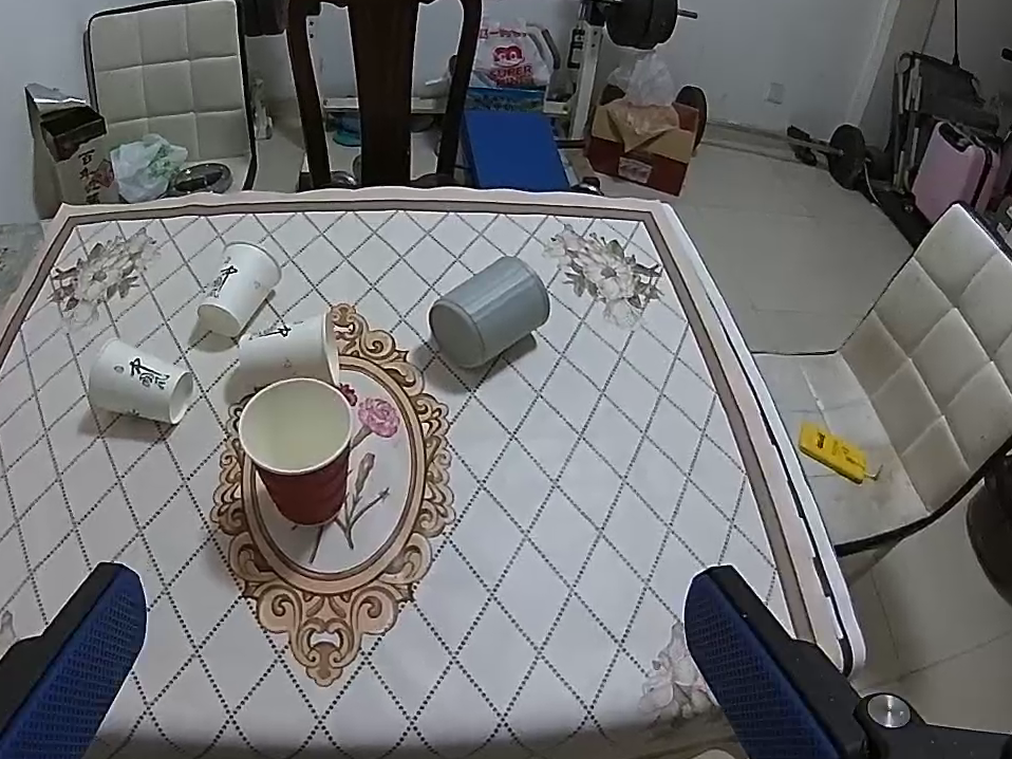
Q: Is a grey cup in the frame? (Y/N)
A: Y
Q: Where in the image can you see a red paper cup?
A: x=303, y=450
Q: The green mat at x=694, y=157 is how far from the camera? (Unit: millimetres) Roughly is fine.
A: I can't answer that: there isn't a green mat in the photo.
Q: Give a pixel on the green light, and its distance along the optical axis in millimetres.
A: There isn't a green light in this view.
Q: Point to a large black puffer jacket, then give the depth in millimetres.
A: I can't find the large black puffer jacket in this picture.
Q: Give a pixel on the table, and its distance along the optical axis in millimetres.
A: x=525, y=512, 559 mm
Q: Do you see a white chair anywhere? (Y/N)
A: Y
